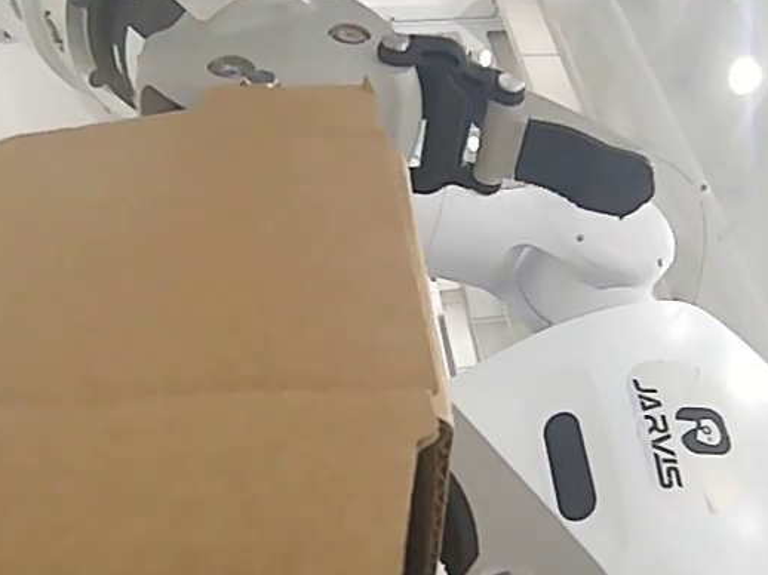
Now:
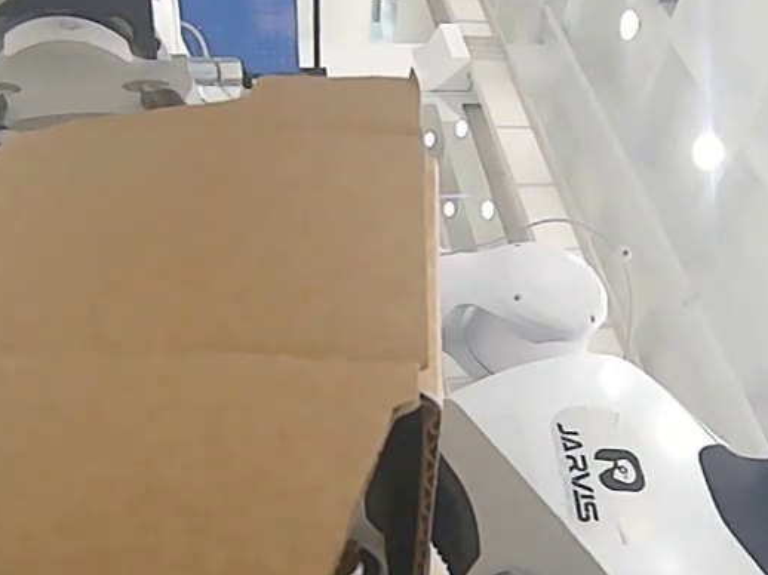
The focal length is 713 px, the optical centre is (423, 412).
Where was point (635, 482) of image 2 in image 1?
[720, 443]
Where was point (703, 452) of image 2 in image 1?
out of view
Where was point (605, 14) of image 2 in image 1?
out of view
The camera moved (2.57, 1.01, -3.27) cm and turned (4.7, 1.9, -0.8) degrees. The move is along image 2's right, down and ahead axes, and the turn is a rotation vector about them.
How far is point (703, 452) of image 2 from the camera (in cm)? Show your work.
In image 1: out of view, so can't triangulate
Estimated depth ≈ 49.8 cm
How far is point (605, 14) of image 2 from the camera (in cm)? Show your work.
In image 1: out of view, so can't triangulate
Estimated depth ≈ 604.8 cm
